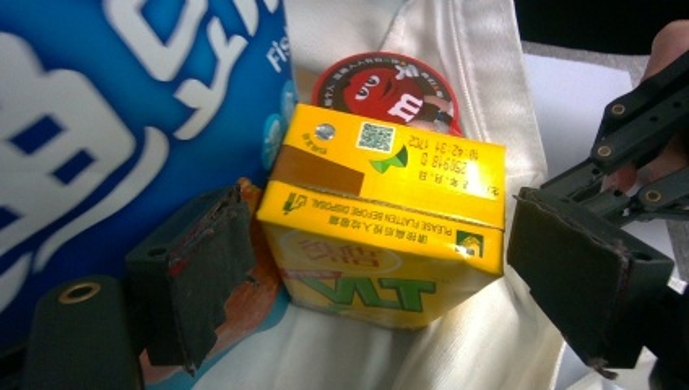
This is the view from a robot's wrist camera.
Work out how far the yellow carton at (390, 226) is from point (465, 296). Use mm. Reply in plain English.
About 33 mm.
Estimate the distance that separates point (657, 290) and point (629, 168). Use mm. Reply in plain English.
approx 135 mm
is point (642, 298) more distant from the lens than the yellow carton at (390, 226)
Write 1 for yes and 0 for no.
0
